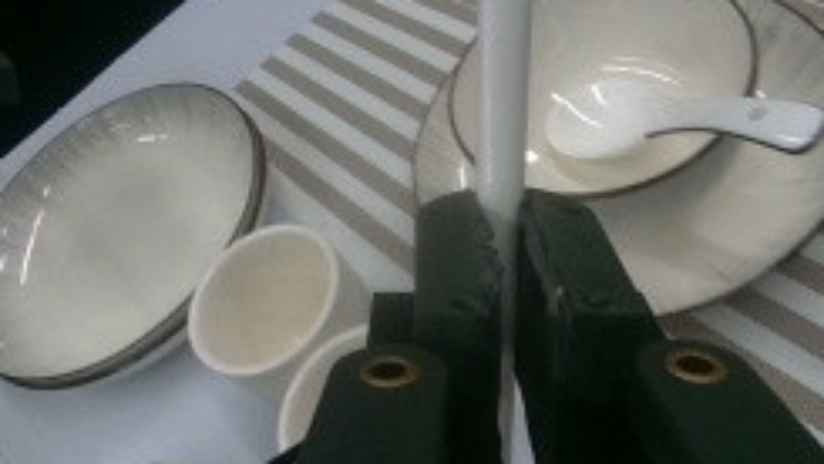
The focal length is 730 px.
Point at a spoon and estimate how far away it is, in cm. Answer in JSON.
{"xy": [607, 119], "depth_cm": 30.2}
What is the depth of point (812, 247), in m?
0.282
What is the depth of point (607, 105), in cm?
30.9
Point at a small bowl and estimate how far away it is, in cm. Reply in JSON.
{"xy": [116, 216], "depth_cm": 42.5}
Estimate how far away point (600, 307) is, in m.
0.075
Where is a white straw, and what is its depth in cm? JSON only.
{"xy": [502, 99], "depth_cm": 9.1}
